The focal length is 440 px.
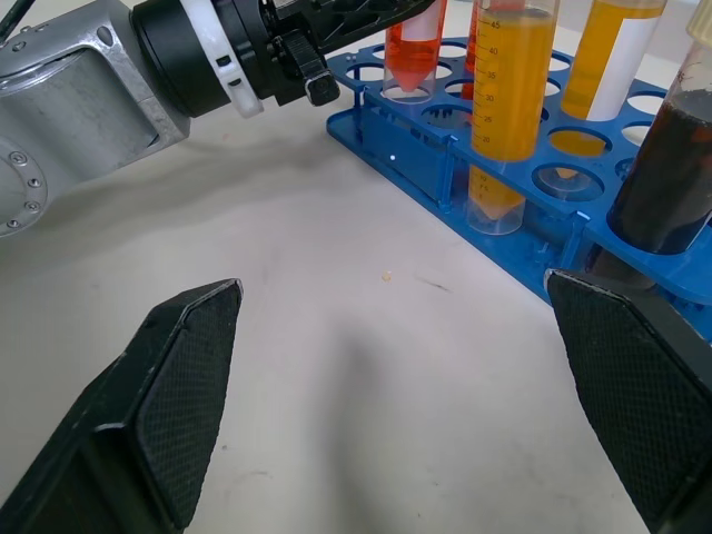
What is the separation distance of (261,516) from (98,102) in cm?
16.3

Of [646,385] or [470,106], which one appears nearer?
[646,385]

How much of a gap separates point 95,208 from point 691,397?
26.9 cm

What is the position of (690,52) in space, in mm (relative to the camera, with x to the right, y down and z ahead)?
(92, -58, 118)

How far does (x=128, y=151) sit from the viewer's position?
0.623ft

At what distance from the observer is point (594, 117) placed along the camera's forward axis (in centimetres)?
21.5

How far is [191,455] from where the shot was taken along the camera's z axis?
0.234 feet

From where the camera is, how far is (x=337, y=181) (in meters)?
0.263

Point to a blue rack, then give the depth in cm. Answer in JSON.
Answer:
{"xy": [434, 167], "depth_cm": 22.3}

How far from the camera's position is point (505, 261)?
20.6 centimetres

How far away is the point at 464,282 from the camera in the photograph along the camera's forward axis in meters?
0.204

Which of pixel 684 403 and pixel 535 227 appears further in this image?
pixel 535 227

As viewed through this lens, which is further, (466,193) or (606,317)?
(466,193)

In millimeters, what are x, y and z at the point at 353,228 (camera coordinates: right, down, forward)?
(3, -20, 232)

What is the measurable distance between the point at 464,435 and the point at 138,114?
179 millimetres

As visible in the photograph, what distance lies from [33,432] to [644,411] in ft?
0.592

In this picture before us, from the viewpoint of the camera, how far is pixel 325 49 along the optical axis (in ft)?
0.628

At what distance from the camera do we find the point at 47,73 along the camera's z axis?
159mm
